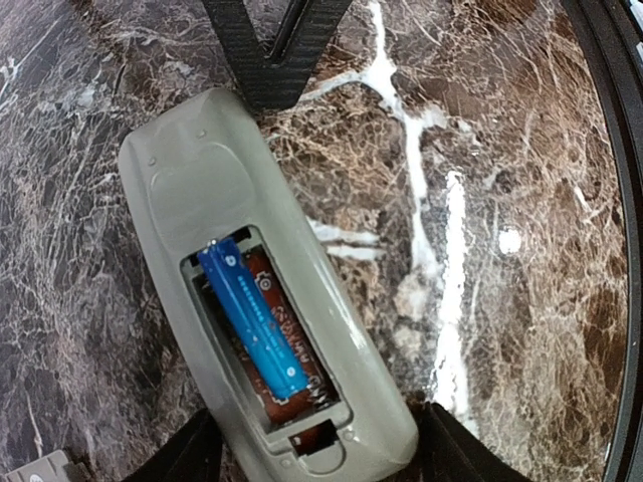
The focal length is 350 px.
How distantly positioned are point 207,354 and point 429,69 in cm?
12.9

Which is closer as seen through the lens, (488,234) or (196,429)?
(196,429)

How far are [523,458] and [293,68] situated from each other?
0.15 m

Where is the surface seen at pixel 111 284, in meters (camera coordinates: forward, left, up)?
(0.109, 0.073, -0.015)

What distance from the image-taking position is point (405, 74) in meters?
0.12

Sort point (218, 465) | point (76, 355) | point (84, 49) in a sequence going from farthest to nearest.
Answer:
point (84, 49)
point (76, 355)
point (218, 465)

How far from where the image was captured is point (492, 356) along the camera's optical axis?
9.8 centimetres

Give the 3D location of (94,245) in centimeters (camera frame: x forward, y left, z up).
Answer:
(11.3, 8.2, -0.1)

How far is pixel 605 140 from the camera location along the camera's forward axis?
0.11 metres

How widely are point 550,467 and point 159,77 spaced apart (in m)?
0.22

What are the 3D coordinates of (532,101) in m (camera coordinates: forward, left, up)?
(0.117, -0.093, 0.059)

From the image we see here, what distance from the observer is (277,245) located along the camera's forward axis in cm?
8.8

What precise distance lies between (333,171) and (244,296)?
5.4 centimetres

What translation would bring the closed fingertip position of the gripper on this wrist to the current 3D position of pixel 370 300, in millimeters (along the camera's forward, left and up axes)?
(12, -15, 36)

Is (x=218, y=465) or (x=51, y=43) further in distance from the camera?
(x=51, y=43)

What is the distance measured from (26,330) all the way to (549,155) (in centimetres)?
22.6

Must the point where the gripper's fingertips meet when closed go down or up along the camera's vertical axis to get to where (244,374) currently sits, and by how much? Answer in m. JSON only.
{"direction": "up", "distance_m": 0.020}

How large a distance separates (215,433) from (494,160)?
4.95 inches

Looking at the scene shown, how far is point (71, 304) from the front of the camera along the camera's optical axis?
0.11 m

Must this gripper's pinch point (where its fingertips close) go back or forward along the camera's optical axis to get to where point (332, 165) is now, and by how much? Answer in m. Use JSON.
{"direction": "forward", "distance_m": 0.022}

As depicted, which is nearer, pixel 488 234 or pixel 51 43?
pixel 488 234

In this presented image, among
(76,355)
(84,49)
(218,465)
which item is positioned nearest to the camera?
(218,465)

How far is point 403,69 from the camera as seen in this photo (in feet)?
0.40

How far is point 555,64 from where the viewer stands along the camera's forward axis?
4.78 inches

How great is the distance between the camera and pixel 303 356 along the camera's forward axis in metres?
0.08

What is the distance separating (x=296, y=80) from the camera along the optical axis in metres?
0.10

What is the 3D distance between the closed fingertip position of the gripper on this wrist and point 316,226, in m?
0.06
